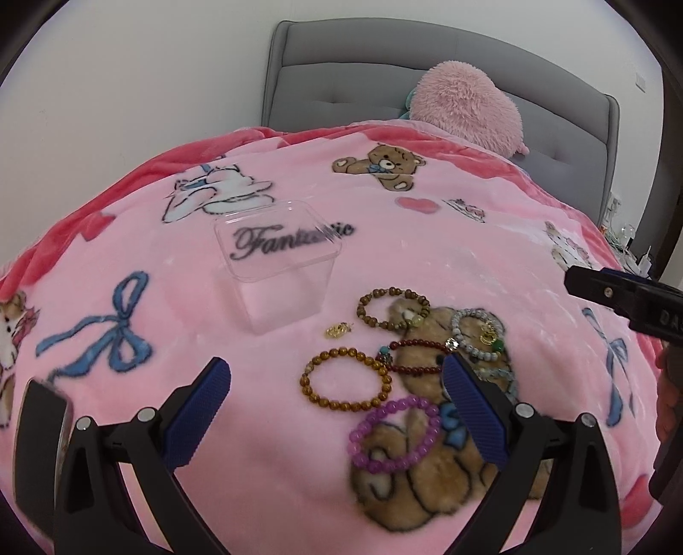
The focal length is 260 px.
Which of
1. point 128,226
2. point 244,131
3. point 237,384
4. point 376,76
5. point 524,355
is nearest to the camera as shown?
point 237,384

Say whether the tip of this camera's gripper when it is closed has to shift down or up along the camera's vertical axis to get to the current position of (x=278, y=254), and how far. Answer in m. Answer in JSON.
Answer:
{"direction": "up", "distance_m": 0.074}

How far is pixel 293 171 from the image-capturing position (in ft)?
1.614

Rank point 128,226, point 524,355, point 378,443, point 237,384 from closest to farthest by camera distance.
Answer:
point 378,443 < point 237,384 < point 524,355 < point 128,226

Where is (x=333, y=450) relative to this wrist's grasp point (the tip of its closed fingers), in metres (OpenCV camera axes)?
(-0.003, 0.075, 0.022)

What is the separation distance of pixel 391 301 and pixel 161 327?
0.235 metres

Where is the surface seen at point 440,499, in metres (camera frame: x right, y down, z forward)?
(0.069, 0.143, 0.124)

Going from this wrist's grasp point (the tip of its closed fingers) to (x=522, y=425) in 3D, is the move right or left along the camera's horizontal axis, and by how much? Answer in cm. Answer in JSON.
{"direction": "right", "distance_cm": 5.3}

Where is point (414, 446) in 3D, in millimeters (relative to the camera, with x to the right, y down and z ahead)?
(54, 113, 156)

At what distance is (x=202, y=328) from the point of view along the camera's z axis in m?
0.219

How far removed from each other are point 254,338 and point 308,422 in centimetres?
9.0

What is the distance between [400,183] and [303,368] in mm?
434

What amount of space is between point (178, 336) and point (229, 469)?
0.131 m

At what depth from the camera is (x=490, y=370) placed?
0.205m

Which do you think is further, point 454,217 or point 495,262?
point 454,217

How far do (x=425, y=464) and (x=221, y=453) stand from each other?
14.1 centimetres

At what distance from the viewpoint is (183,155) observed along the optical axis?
1.675 ft

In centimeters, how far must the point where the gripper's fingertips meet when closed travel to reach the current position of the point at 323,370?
8.2

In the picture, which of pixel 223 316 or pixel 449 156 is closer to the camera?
pixel 223 316

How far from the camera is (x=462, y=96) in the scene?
57.2 cm

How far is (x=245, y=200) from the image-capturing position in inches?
14.56

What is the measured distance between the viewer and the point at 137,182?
1.419 feet

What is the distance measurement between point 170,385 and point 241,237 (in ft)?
0.669

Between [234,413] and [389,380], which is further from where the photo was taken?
[389,380]

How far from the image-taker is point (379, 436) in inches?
6.38

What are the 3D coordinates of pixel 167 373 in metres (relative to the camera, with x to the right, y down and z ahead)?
(-0.141, 0.071, 0.176)

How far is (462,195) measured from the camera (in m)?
0.513
